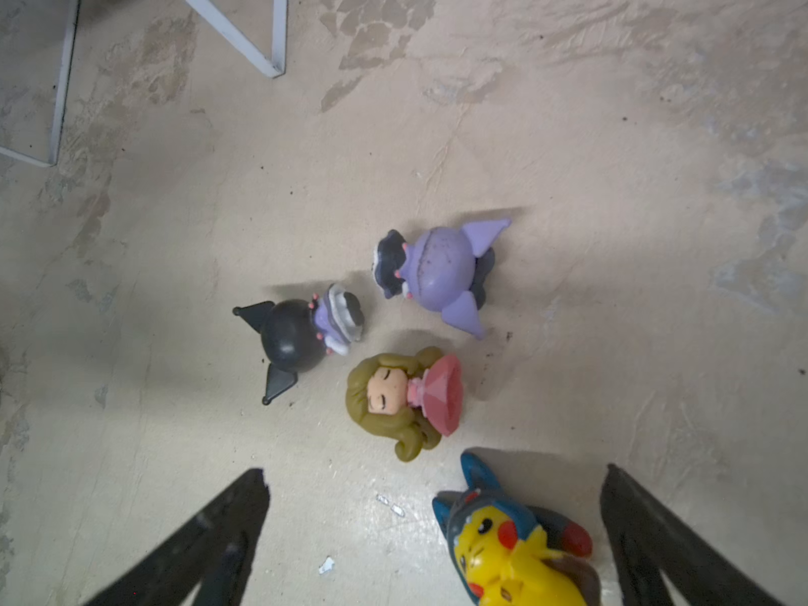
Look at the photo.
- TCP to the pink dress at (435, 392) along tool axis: 4.6cm
